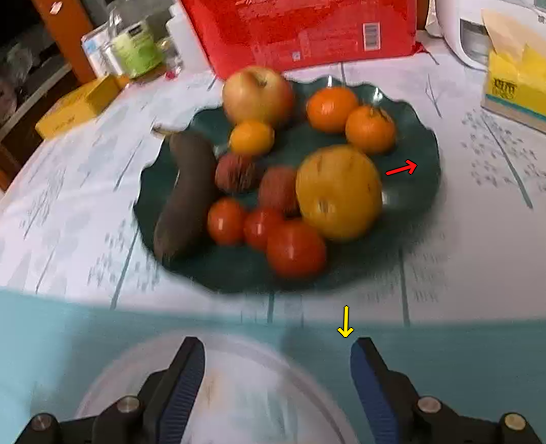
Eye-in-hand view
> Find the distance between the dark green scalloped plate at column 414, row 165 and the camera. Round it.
Close to 21 centimetres.
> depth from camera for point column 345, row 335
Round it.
16 centimetres.
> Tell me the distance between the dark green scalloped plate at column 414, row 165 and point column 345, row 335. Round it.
That's roughly 13 centimetres.
